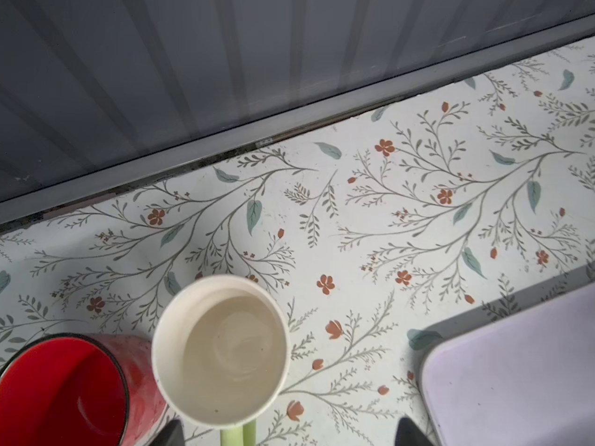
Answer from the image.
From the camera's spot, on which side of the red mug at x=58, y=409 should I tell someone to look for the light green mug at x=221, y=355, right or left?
right
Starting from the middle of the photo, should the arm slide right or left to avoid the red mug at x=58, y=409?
right
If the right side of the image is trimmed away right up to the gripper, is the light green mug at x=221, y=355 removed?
no
